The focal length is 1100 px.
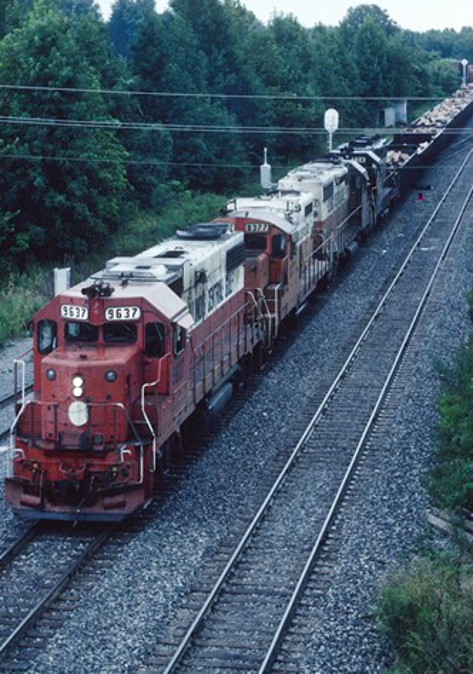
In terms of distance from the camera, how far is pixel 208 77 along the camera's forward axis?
56705mm

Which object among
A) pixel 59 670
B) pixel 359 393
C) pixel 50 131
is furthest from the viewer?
pixel 50 131

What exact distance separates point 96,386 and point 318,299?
18404 mm

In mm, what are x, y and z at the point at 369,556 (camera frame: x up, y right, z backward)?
(-3214, 1957, -16315)

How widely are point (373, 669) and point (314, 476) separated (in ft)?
21.5

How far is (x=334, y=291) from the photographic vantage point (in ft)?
116

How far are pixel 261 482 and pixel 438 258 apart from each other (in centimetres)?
2157

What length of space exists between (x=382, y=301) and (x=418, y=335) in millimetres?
4123

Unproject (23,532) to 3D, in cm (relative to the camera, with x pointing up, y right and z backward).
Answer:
(-299, -327, -1712)

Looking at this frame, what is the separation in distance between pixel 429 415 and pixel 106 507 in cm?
850

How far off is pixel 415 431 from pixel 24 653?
10455 millimetres

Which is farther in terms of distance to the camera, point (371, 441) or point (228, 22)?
point (228, 22)

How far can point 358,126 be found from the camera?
74.0 metres

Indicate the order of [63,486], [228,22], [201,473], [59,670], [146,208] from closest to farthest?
[59,670] → [63,486] → [201,473] → [146,208] → [228,22]

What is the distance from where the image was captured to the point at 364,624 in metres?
14.3

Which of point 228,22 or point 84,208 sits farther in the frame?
point 228,22

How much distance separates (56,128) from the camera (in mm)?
35632

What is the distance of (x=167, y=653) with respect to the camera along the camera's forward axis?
1355 centimetres

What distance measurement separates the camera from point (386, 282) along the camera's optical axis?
35.8m

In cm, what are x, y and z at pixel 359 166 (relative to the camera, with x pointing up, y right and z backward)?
(645, 465, -4112)

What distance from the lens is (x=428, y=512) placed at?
17.8m

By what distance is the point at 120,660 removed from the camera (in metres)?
13.4

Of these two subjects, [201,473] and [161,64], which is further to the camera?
[161,64]
